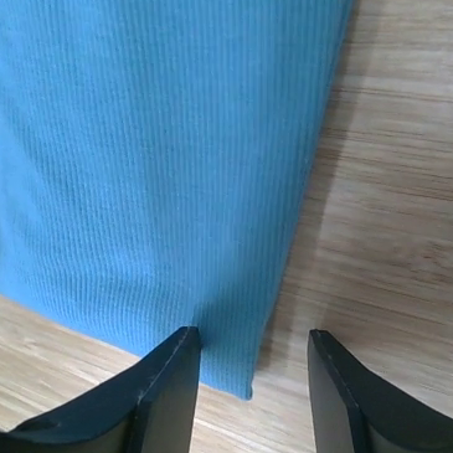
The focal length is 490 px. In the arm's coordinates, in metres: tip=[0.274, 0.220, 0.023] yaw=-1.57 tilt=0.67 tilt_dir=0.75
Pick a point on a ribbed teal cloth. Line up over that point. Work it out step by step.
Ribbed teal cloth: at (127, 133)
Where the gripper would land: (252, 338)
Gap right in the image ≈ -0.039 m
Gap up in the image ≈ 0.059 m
Image right, in the arm's axes = (cos(yaw), sin(yaw)) = (cos(-1.57), sin(-1.57)) = (0.001, -1.000)
Image up, in the arm's axes = (-sin(yaw), cos(yaw)) = (1.000, 0.001)
Move = gap right × image right + gap up × image up = -0.039 × (0.001, -1.000) + 0.059 × (1.000, 0.001) = (0.059, 0.039) m
Target = tip + move = (0.274, 0.220) + (0.059, 0.039) = (0.333, 0.259) m
Distance to move = √(0.059² + 0.039²) = 0.071 m
Lined up already (within 0.02 m)? 0.071 ≥ 0.02, so no
